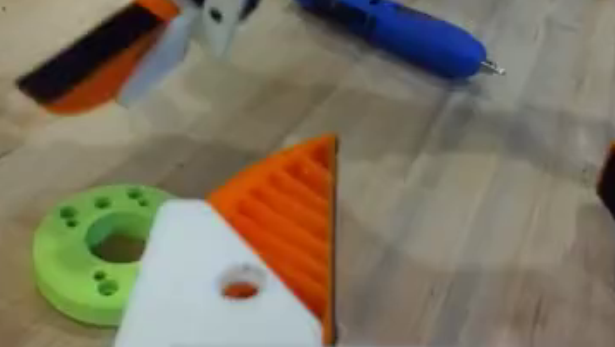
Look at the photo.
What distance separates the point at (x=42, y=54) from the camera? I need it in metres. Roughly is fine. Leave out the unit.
0.49
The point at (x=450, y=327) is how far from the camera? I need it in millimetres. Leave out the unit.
360
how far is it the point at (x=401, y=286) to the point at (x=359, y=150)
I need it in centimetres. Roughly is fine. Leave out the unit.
13
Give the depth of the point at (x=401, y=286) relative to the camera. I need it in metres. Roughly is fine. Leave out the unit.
0.38
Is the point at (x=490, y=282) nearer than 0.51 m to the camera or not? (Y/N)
Y.
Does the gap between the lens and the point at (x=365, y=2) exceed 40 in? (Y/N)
N.
